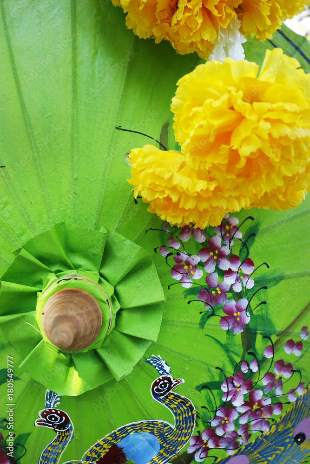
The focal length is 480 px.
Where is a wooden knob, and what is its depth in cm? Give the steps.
Position in the image: (71, 319)
Edges: (65, 350), (78, 288)
Size in the image = √((78 − 65)² + (350 − 288)²) = 63 px
Physical size ≈ 4.0 cm
Depth = focal length × physical size / size in the image = 480 × 4.0 / 63 = 30.5 cm
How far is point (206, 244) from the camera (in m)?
0.373
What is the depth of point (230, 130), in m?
0.300
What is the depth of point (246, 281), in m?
0.385
